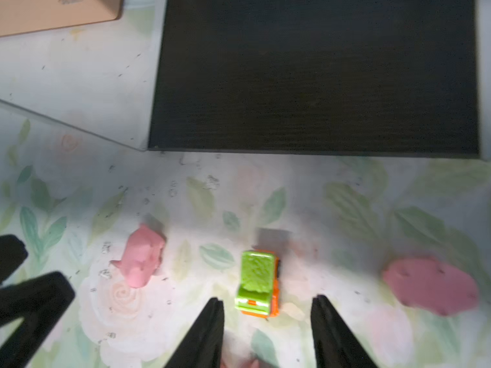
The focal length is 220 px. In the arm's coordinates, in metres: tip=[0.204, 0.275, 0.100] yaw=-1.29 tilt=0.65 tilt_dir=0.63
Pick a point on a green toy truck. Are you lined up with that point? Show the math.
Green toy truck: pixel (257, 294)
Going straight down, the gripper lands at: (290, 261)
Offset right in the image: about -0.022 m
Offset up in the image: about -0.018 m
Image right, in the arm's axes = (cos(yaw), sin(yaw)) = (cos(-1.29), sin(-1.29)) = (0.277, -0.961)
Image up, in the arm's axes = (-sin(yaw), cos(yaw)) = (0.961, 0.277)
Move = offset right * image right + offset up * image up = -0.022 * (0.277, -0.961) + (-0.018) * (0.961, 0.277) = (-0.023, 0.016) m
New position = tip + move = (0.204, 0.275) + (-0.023, 0.016) = (0.181, 0.291) m
Distance to move = sqrt((-0.023)^2 + 0.016^2) = 0.028 m
Lined up (within 0.02 m)? 0.028 >= 0.02, so no
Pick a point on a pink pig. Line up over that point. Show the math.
Pink pig: pixel (140, 261)
Going straight down, the gripper lands at: (290, 261)
Offset right in the image: about -0.125 m
Offset up in the image: about -0.001 m
Image right, in the arm's axes = (cos(yaw), sin(yaw)) = (cos(-1.29), sin(-1.29)) = (0.277, -0.961)
Image up, in the arm's axes = (-sin(yaw), cos(yaw)) = (0.961, 0.277)
Move = offset right * image right + offset up * image up = -0.125 * (0.277, -0.961) + (-0.001) * (0.961, 0.277) = (-0.036, 0.120) m
New position = tip + move = (0.204, 0.275) + (-0.036, 0.120) = (0.168, 0.395) m
Distance to move = sqrt((-0.036)^2 + 0.120^2) = 0.125 m
Lined up to begin with (within 0.02 m)? 0.125 >= 0.02, so no
